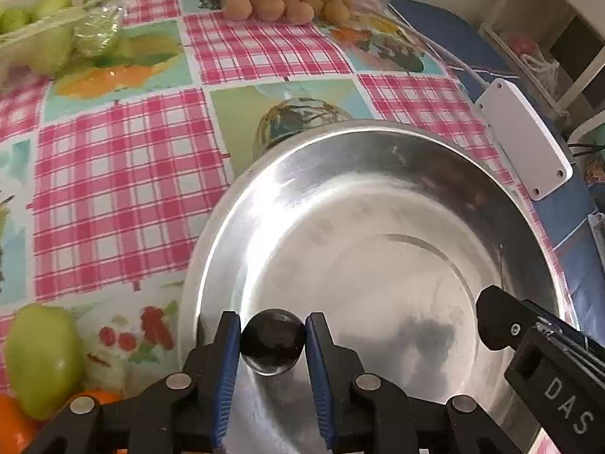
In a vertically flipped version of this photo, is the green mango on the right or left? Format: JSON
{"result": "left"}
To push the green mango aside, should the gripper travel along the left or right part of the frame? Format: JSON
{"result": "left"}
